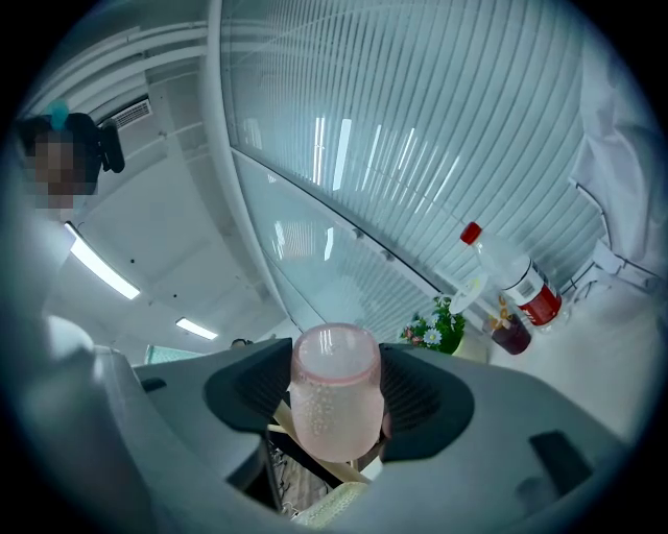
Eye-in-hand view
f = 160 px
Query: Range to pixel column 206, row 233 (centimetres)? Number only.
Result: 208.1
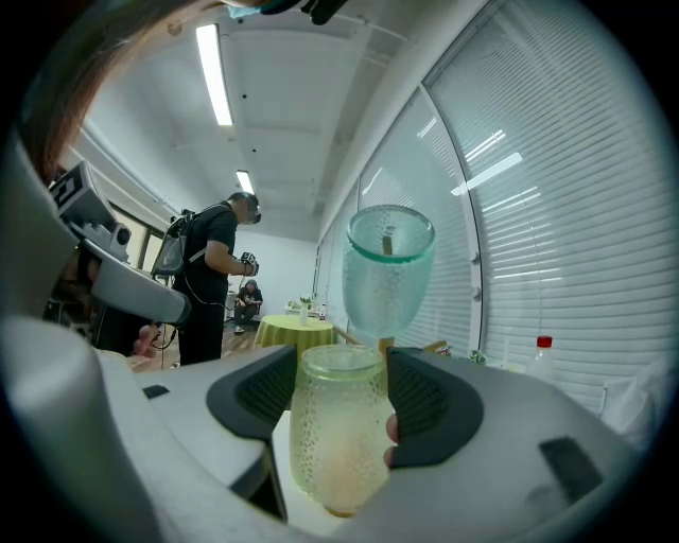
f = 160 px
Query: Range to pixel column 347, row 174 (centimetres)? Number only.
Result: 217.4
